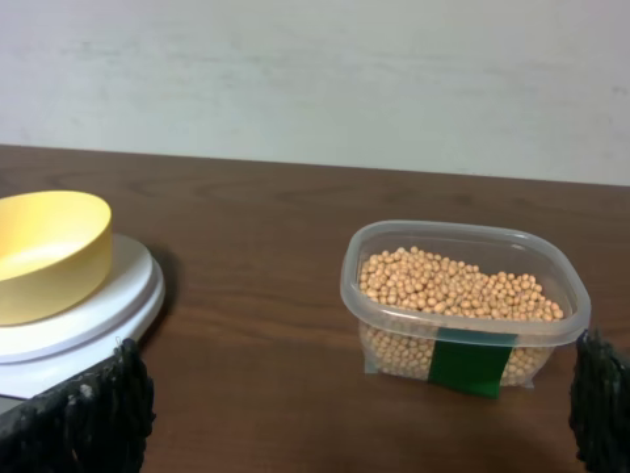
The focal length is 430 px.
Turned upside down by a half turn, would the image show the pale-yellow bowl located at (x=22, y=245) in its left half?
no
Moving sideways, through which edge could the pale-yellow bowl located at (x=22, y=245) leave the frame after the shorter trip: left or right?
left
